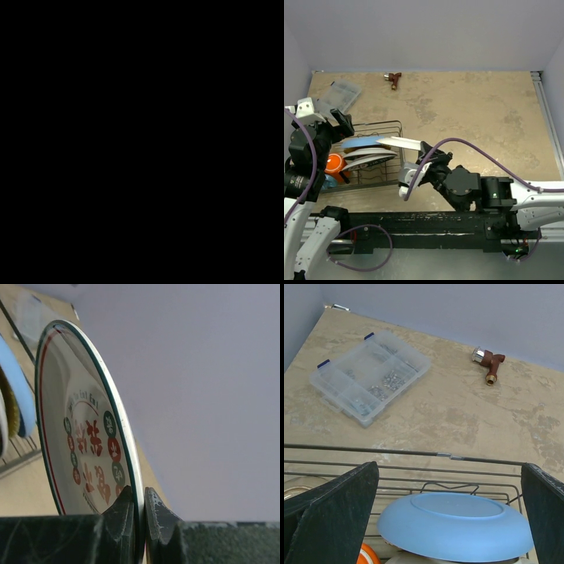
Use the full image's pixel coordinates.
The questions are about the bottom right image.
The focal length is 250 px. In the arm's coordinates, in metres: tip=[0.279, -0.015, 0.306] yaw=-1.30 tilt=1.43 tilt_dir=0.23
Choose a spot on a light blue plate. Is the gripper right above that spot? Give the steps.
Light blue plate: at (455, 527)
Going straight down, the gripper lands at: (418, 521)
Offset right in the picture ≈ 0.036 m
Offset up in the picture ≈ -0.007 m
Picture right, in the arm's axes = (cos(yaw), sin(yaw)) = (cos(-1.30), sin(-1.30)) = (0.267, -0.964)
Picture up, in the arm's axes = (-sin(yaw), cos(yaw)) = (0.964, 0.267)
Move = offset right × picture right + offset up × picture up = 0.036 × (0.267, -0.964) + (-0.007) × (0.964, 0.267) = (0.003, -0.037) m
New position = tip + move = (0.279, -0.015) + (0.003, -0.037) = (0.282, -0.052) m
Length of the move = √(0.003² + (-0.037)²) = 0.037 m
Lined up (within 0.02 m)? 0.037 ≥ 0.02, so no
